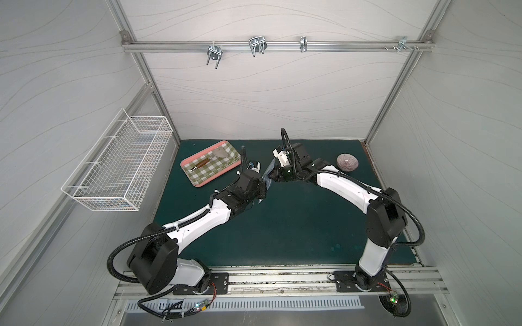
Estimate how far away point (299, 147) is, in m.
0.686
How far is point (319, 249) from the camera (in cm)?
83.4
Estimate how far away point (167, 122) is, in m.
0.787
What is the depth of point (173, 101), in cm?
104.5
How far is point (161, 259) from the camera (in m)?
0.414
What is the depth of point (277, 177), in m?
0.756
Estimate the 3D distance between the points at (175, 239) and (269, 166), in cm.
51.0
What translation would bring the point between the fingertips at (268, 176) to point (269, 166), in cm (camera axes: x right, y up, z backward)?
0.6, 4.5, -1.6
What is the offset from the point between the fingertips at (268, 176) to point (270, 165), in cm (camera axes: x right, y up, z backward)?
0.9, 4.9, -1.4
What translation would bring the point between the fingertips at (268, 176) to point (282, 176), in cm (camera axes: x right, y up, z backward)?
5.5, 0.8, 9.4
